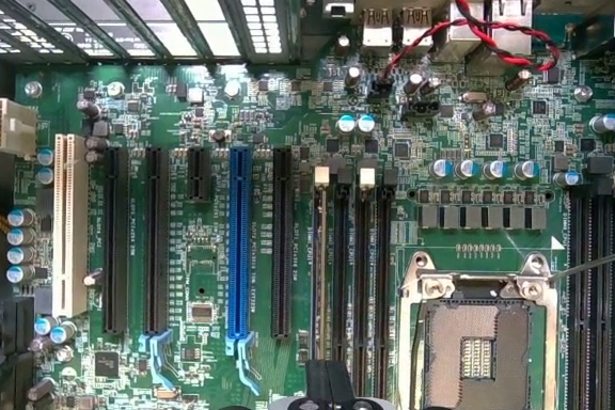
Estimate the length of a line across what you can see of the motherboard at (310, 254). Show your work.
Physical span ~ 27.0 cm
Endpoints: (15, 262), (570, 247)
Apparent span = sqrt((570 - 15)**2 + (262 - 247)**2) = 555 px
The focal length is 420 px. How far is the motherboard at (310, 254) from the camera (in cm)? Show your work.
Distance from the camera = focal length * physical span / apparent span = 420 * 27.0 / 555 = 20.4 cm
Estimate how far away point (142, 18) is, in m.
0.165
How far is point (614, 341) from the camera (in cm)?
20.2
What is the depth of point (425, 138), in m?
0.206
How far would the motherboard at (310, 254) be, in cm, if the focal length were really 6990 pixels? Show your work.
Distance from the camera = focal length * physical span / apparent span = 6990 * 27.0 / 555 = 340.1 cm
